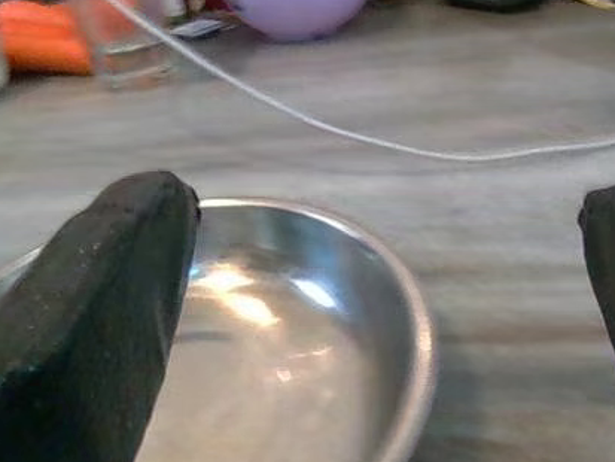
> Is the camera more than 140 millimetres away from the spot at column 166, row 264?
No
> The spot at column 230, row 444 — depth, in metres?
About 0.162 metres
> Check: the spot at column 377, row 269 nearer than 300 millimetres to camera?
Yes
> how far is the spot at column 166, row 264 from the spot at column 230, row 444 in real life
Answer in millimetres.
About 91 millimetres
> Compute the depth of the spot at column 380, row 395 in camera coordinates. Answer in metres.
About 0.166 metres
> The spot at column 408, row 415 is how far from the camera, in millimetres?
About 139 millimetres
